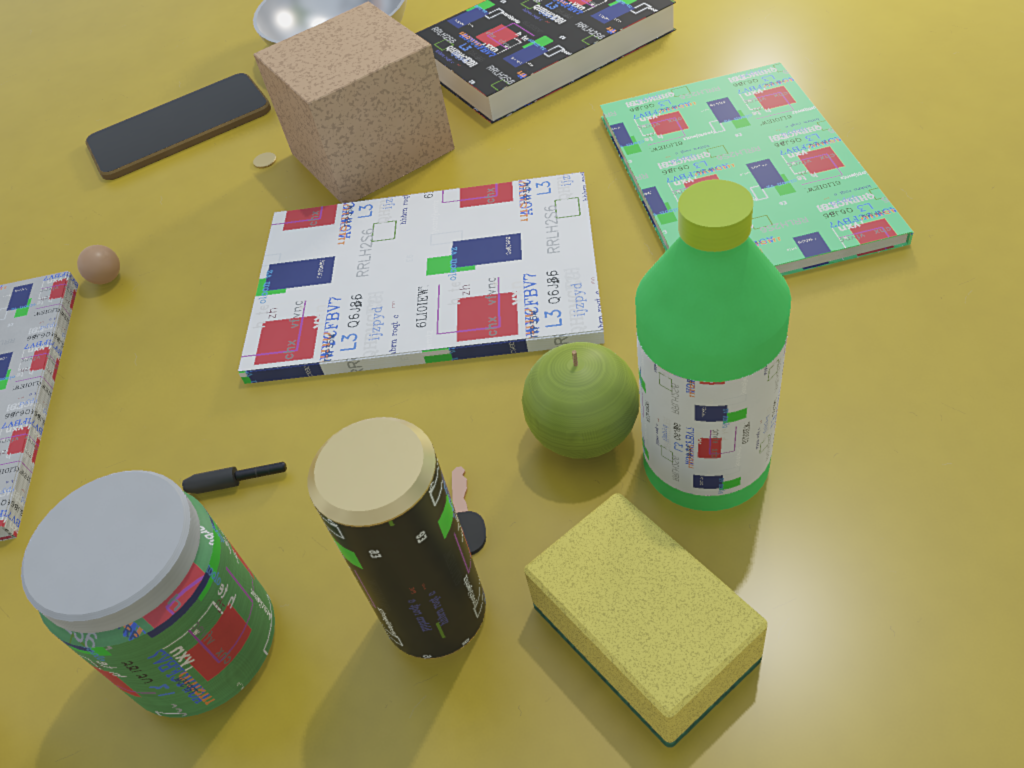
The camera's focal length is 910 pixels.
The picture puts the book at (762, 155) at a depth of 64.7cm.
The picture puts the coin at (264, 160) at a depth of 74.9cm.
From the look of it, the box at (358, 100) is 64.8cm from the camera.
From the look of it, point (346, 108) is 64.6cm from the camera.
